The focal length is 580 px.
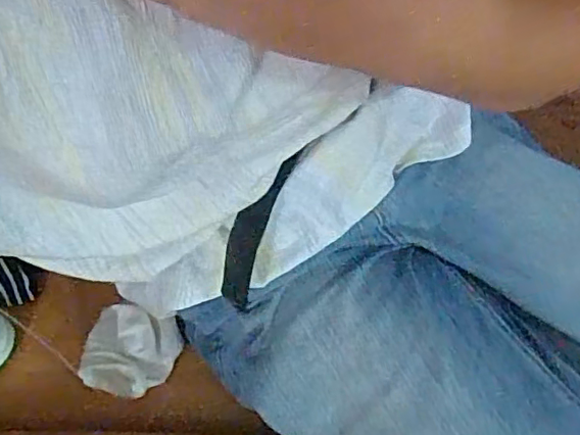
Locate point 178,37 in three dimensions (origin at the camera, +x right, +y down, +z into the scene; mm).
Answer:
(-50, -81, 258)

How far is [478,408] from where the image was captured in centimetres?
44.7

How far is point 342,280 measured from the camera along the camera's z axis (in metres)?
0.487

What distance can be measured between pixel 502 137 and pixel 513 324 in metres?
0.171

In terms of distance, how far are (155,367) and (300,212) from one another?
0.789ft

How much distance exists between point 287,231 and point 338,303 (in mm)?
82

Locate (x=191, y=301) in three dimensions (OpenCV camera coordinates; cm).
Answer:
(-7.7, 6.6, 44.9)

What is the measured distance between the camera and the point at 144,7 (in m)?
0.250

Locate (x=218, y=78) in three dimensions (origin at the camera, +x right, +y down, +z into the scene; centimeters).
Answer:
(-3.3, -6.3, 26.2)

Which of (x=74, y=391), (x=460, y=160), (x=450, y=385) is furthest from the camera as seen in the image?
(x=74, y=391)

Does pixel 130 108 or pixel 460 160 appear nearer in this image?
pixel 130 108

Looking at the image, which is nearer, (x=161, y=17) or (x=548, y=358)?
(x=161, y=17)

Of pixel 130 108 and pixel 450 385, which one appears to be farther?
pixel 450 385

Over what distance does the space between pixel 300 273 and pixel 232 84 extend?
25.4 cm

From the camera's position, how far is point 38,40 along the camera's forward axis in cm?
23.8

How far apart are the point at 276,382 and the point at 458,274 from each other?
0.186 meters

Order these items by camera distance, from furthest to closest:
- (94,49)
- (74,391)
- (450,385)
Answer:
(74,391) → (450,385) → (94,49)

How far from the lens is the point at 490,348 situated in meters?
0.477

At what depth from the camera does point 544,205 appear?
1.799 feet

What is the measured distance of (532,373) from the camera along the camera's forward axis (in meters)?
0.475

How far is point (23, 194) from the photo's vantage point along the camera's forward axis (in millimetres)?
340

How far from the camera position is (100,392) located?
0.575 metres

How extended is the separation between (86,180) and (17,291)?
394 mm
